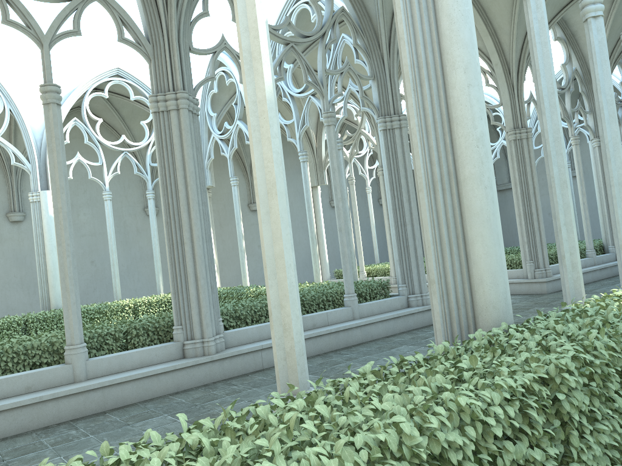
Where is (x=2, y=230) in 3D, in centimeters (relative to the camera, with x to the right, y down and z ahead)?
(-999, -9, 1742)

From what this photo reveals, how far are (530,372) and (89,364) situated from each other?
5.63 m

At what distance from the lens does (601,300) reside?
14.1 feet

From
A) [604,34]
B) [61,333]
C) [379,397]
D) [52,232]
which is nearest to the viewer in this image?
[379,397]

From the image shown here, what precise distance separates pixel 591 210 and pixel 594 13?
2096cm

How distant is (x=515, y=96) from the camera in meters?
13.4

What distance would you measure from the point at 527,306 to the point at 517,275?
274 centimetres

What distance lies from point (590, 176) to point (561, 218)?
72.5ft

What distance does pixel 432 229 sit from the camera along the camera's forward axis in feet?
12.8

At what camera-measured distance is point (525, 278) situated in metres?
13.5

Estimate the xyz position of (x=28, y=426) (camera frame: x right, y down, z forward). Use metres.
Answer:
(-3.10, 2.13, 5.92)

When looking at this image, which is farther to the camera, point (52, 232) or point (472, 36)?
point (52, 232)

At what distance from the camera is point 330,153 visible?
9.55 m

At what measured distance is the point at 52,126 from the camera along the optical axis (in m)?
6.70

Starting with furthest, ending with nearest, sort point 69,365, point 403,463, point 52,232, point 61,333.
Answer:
point 52,232
point 61,333
point 69,365
point 403,463

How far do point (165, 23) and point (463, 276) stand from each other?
595cm

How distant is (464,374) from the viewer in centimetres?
251

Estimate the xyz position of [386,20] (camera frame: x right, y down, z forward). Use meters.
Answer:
(1.44, -4.08, 10.35)

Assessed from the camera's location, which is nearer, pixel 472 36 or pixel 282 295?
pixel 282 295

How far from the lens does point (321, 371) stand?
724 centimetres

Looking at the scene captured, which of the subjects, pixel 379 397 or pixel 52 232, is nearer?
pixel 379 397

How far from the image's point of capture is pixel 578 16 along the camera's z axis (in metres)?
15.2

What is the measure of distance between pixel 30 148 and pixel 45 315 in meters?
4.51
